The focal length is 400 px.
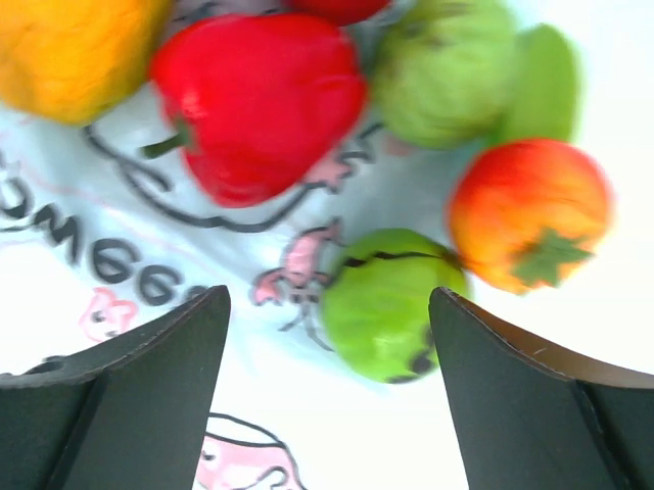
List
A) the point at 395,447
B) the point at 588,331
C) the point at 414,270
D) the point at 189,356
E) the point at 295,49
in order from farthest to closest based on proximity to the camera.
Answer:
the point at 588,331
the point at 395,447
the point at 414,270
the point at 295,49
the point at 189,356

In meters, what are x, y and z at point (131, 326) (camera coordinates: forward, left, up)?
(0.205, 0.103, -0.040)

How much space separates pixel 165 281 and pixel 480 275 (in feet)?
0.520

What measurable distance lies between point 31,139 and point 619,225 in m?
0.399

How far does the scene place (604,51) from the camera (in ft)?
0.894

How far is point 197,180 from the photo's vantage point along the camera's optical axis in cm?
16.3

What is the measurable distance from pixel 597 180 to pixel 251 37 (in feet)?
0.493

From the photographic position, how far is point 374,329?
18.6cm

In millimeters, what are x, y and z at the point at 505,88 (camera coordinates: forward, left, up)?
(183, -80, 74)

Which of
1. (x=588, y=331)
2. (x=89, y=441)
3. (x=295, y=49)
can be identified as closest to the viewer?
(x=89, y=441)

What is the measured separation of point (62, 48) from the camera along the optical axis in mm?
127

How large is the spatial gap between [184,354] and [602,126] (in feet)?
1.057

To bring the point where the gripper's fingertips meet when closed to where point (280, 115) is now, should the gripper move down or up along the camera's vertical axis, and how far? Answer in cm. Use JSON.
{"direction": "up", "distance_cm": 6.8}

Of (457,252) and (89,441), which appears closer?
(89,441)

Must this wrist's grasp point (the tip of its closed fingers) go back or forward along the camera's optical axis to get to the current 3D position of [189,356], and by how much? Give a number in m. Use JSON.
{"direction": "back", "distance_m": 0.038}

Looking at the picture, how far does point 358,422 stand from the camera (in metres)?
0.236

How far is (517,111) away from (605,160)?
15.7 cm

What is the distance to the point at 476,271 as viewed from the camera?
188 millimetres

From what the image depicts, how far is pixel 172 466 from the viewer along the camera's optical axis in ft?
0.329

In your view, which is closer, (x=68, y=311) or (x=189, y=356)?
(x=189, y=356)

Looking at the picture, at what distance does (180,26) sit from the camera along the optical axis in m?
0.180

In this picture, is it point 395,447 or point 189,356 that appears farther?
point 395,447

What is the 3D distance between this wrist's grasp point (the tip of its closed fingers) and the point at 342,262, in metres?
0.050

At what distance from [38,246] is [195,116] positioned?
0.107 metres

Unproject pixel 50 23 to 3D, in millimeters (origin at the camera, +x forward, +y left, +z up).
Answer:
(122, 87, 69)

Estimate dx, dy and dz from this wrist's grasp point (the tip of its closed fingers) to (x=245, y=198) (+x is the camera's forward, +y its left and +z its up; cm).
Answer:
(1.4, 3.4, 3.7)

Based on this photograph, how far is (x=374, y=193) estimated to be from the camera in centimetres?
23.6
